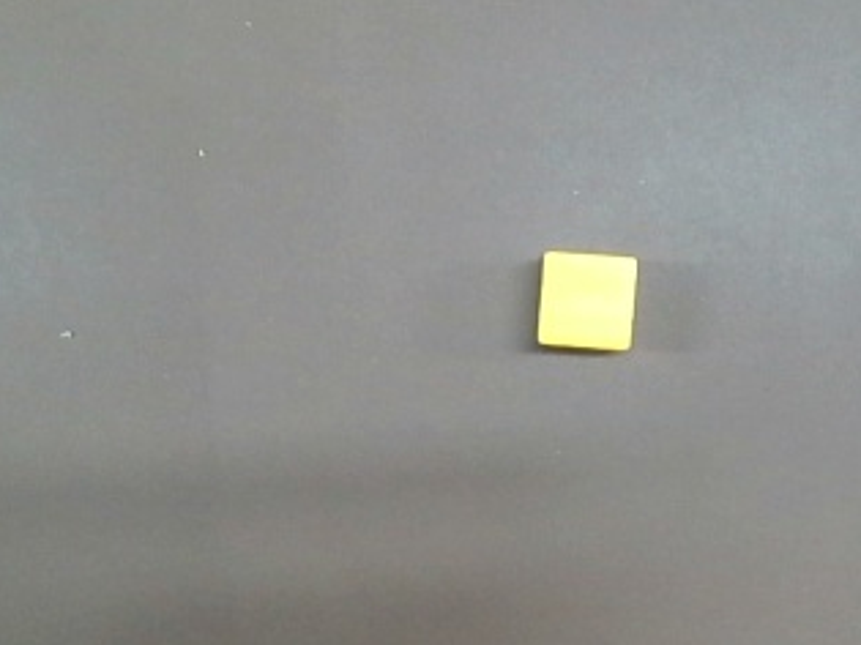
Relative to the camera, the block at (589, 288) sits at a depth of 57 centimetres.
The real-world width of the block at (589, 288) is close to 5 centimetres.
